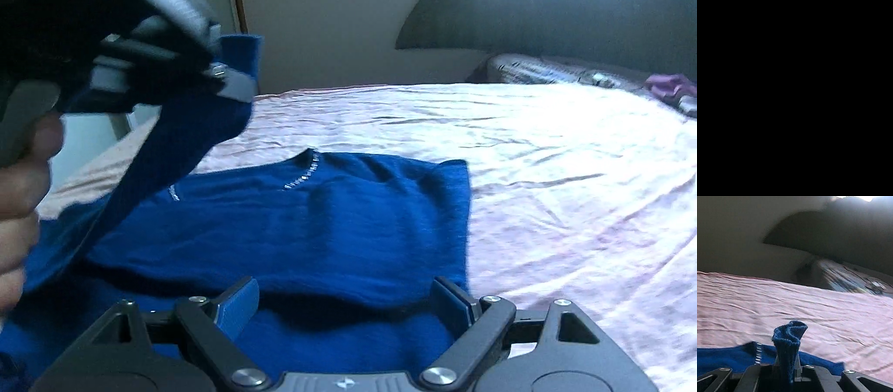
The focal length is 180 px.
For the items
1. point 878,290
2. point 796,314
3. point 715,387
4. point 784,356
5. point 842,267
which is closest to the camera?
point 715,387

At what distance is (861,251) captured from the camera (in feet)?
4.601

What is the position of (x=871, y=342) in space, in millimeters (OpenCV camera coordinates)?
(193, 118, 423)

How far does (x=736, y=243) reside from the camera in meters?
1.322

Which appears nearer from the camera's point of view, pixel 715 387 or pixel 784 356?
pixel 715 387

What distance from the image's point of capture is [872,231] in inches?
52.43

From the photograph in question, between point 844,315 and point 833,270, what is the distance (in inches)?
21.94

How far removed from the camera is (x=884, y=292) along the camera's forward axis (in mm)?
969

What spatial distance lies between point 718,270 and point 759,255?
0.362 meters

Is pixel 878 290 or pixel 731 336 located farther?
pixel 878 290

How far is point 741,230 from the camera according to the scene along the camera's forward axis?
128.3 centimetres

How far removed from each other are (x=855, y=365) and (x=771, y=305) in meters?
0.257

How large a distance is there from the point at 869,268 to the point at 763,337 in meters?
1.344

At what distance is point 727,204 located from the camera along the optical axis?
118.5cm

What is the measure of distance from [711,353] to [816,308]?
32.3cm

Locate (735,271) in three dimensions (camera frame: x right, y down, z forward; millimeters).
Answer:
(-473, -184, 1412)

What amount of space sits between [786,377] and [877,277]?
1377 mm

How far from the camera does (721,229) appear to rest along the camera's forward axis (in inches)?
49.72

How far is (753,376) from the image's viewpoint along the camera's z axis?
8.5cm

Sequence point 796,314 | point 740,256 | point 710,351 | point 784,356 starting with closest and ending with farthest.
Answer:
1. point 784,356
2. point 710,351
3. point 796,314
4. point 740,256

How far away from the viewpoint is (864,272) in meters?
1.338

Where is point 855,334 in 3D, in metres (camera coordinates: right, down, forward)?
(0.154, 0.099, 0.443)

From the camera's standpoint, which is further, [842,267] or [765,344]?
[842,267]
